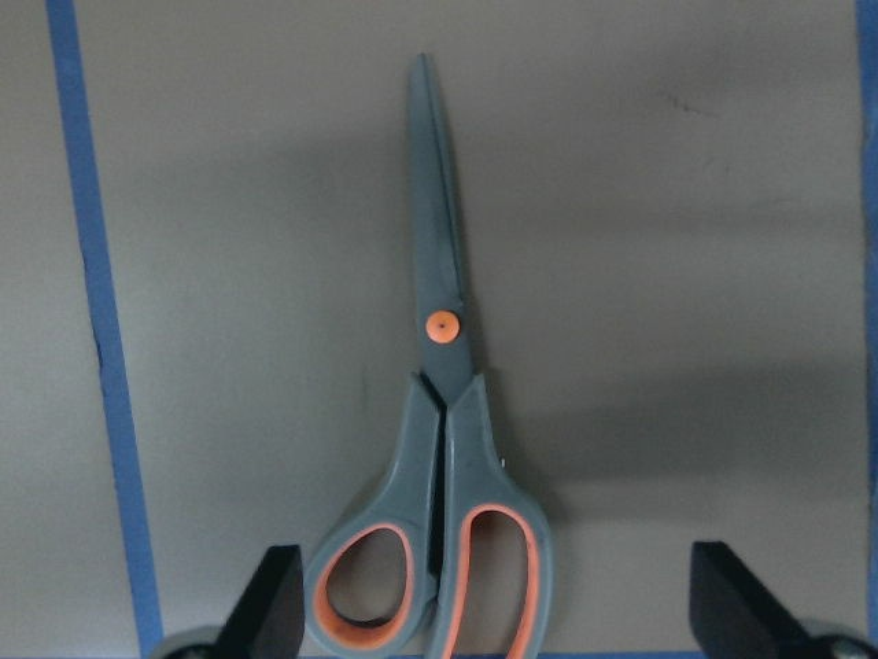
Q: Where does the handle at 401,508 sit relative to the end effector, in its frame, along all three axes? Measure in centimeters. Round it. Spell it out.
A: left three centimetres / up zero centimetres / forward three centimetres
